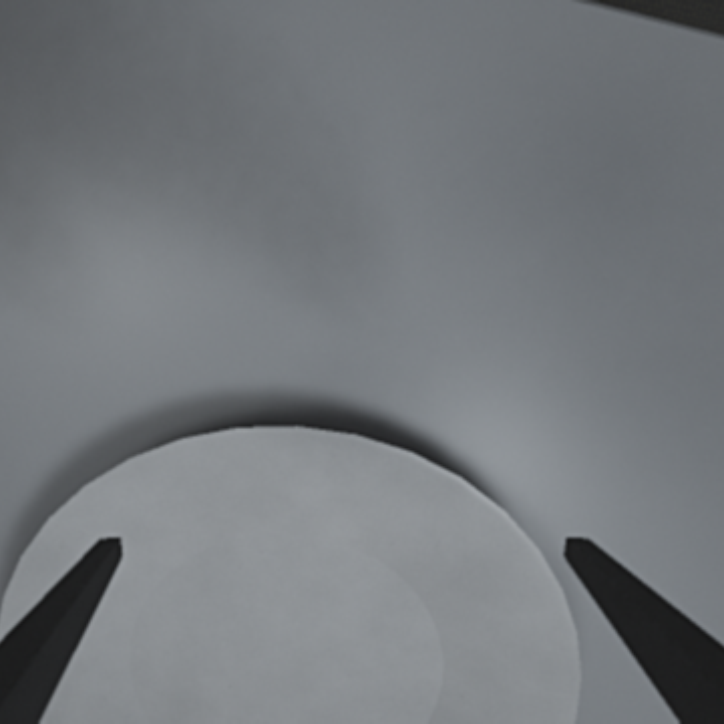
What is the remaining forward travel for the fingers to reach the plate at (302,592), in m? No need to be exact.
Something like 0.08 m.
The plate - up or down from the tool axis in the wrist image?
Nudge it down.
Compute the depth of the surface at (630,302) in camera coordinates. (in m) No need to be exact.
Close to 0.17 m.
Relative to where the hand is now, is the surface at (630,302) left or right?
I'm going with right.
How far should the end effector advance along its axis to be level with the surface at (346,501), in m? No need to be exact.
Looks like 0.07 m.
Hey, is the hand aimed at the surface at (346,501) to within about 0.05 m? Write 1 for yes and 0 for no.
1
